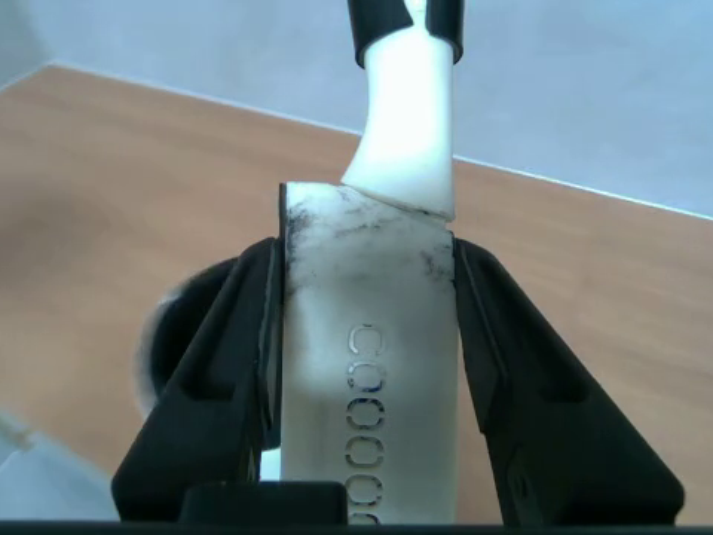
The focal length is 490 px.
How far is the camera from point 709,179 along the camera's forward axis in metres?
0.593

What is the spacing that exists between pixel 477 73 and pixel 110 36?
0.721 m

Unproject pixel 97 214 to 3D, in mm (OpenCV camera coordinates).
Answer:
(-408, -83, 736)

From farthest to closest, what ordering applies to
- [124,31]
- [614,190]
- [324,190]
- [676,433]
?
1. [124,31]
2. [614,190]
3. [676,433]
4. [324,190]

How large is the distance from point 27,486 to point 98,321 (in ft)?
3.168

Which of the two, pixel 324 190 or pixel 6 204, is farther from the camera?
pixel 6 204

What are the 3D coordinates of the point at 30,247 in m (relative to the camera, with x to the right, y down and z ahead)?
(-0.486, -0.030, 0.689)

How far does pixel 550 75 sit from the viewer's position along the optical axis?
1.946 feet

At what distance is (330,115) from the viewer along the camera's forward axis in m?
0.776

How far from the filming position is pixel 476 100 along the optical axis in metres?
0.656

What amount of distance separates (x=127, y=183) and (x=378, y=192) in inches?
30.16

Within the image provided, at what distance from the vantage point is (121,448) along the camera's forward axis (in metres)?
0.475

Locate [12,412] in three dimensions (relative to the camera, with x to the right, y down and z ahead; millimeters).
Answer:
(-378, 160, 507)

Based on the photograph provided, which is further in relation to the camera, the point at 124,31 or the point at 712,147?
the point at 124,31

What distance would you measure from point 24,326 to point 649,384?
0.729m

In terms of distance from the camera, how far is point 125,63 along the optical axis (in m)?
0.940

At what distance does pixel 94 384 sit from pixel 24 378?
9.0 cm

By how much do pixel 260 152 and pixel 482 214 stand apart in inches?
15.60

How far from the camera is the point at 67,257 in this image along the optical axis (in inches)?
26.39

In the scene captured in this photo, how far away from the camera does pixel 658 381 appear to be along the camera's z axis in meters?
0.510

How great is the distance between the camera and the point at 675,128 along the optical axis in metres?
0.572

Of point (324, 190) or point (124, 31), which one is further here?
point (124, 31)

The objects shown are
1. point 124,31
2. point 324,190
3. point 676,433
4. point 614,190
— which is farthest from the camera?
point 124,31
